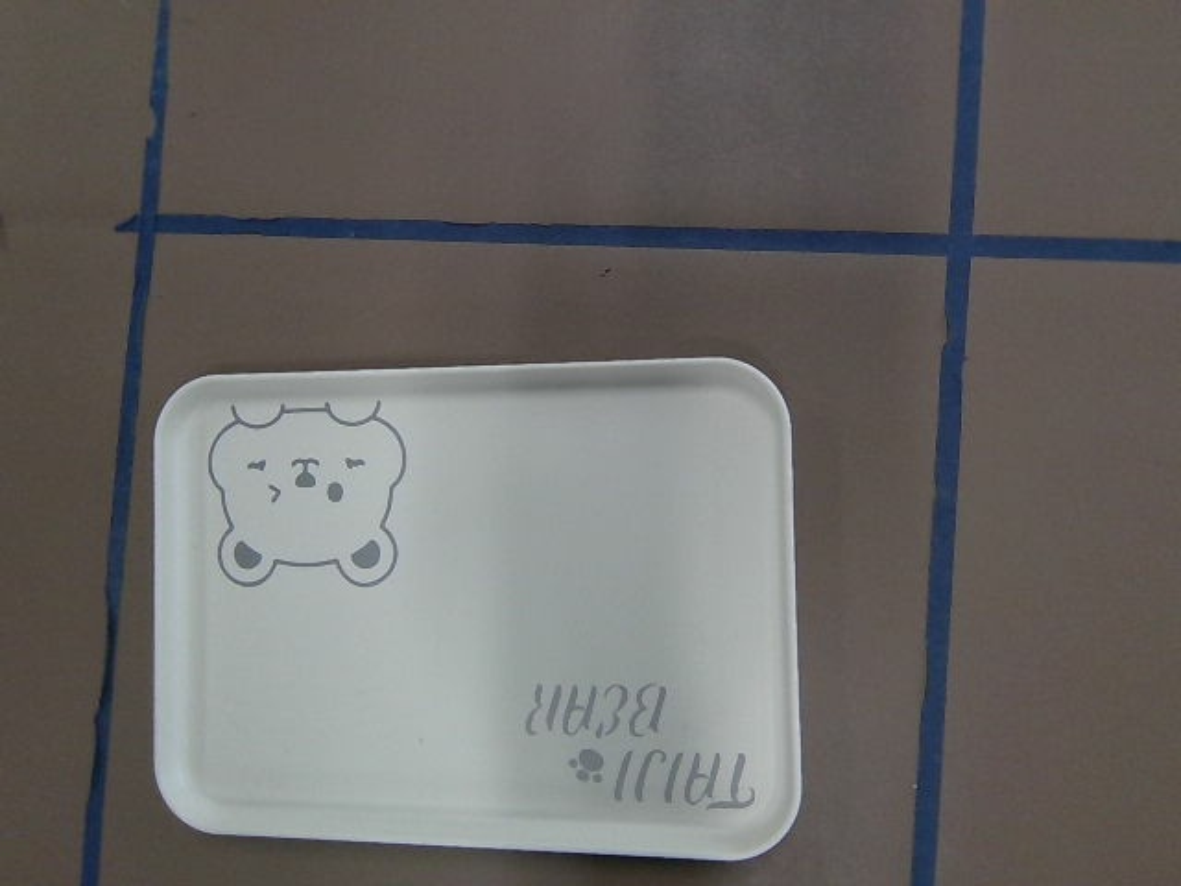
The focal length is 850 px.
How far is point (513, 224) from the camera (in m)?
0.42
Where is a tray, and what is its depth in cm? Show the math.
Position in the image: (477, 604)
Endpoints: (155, 609), (794, 609)
Size in pixels = 794 - 155 = 639 px
Actual size ≈ 31.3 cm
Depth = focal length * actual size / size in pixels = 850 * 31.3 / 639 = 41.6 cm
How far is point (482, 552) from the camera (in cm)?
40.9
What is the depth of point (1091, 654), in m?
0.37
